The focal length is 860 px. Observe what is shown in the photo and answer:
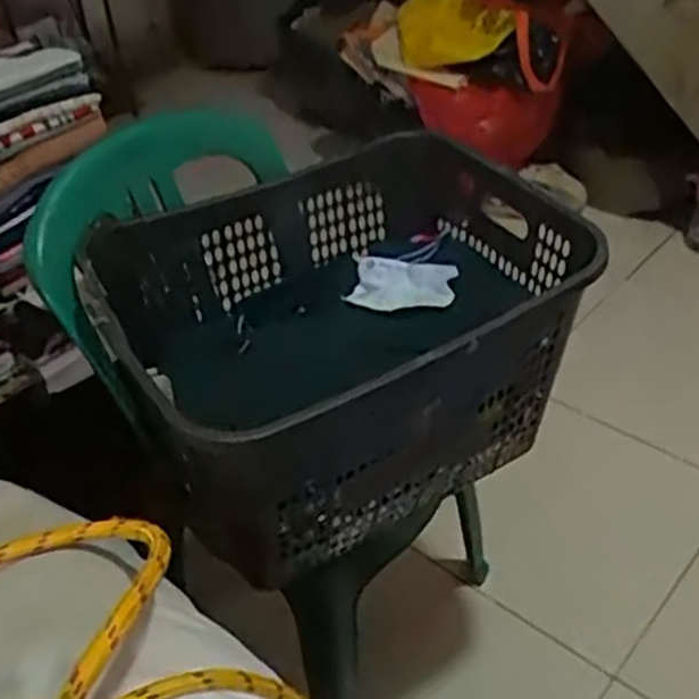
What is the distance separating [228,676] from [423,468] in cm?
53.3

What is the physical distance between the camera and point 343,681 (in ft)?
3.769

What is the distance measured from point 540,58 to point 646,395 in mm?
933

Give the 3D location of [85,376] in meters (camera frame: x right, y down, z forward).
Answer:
(-0.358, 0.036, 1.169)

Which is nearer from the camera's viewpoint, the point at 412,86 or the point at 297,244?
the point at 297,244

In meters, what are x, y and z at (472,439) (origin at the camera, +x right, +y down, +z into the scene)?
(0.153, 0.112, 1.075)

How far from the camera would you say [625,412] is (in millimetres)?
2239

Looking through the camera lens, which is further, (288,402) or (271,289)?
(271,289)

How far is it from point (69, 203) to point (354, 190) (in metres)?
0.418

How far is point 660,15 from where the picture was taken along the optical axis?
197.2 cm

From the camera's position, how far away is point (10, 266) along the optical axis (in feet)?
4.055

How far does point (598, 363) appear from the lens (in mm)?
2232

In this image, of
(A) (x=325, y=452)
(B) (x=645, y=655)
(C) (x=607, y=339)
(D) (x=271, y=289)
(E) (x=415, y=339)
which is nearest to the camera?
(A) (x=325, y=452)

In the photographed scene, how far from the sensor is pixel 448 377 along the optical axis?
966 mm

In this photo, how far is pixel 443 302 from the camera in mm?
1162

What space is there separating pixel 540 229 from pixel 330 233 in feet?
1.066

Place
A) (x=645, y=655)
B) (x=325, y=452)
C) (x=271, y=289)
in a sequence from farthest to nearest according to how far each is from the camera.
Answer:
(x=645, y=655) > (x=271, y=289) > (x=325, y=452)

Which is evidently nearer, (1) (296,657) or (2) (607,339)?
(1) (296,657)

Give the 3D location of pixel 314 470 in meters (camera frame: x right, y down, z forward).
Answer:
(-0.038, 0.132, 0.950)

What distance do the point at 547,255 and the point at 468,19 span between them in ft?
4.788

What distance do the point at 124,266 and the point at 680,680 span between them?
1.040 meters

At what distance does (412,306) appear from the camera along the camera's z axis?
1.178 m

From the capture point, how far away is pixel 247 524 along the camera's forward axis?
1012 millimetres
